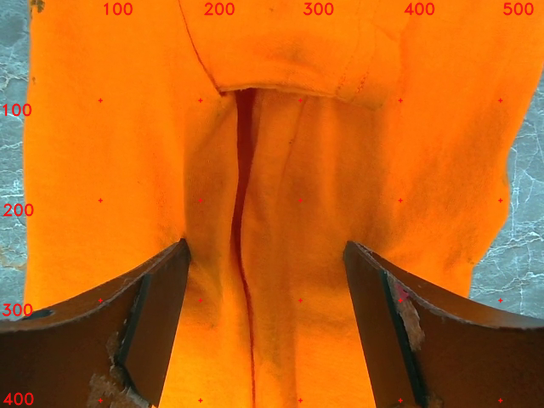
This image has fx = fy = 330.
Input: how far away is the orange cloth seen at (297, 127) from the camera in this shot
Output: 13.5 centimeters
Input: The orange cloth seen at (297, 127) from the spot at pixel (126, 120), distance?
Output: 6.9 centimeters
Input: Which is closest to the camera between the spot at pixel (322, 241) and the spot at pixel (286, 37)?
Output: the spot at pixel (286, 37)
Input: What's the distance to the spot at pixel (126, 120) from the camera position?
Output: 13.3 centimeters
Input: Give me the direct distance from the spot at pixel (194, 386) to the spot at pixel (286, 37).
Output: 15.6 centimeters
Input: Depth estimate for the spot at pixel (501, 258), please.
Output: 15.4 centimeters
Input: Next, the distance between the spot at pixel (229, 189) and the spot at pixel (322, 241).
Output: 4.6 centimeters
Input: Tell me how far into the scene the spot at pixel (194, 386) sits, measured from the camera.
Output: 15.8 centimeters
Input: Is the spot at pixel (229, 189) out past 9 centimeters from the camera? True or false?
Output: true
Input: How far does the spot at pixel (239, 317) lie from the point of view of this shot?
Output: 14.8 centimeters
